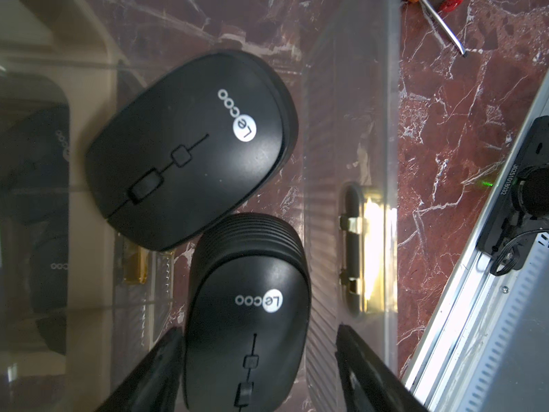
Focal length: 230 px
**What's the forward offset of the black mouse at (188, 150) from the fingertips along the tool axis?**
That'd be 2.7 cm.

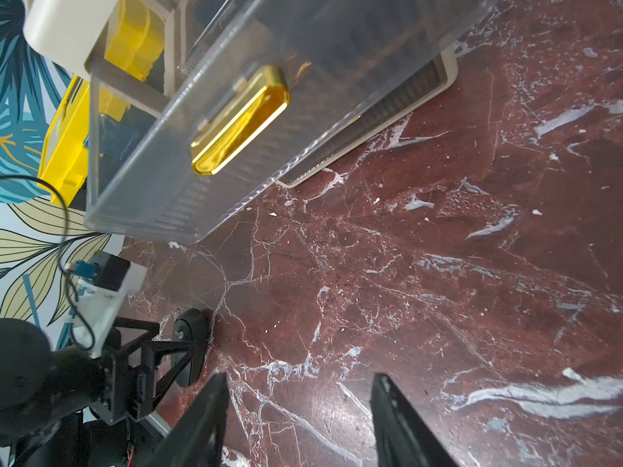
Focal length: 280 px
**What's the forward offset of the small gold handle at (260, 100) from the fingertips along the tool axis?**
That'd be 4.1 cm.

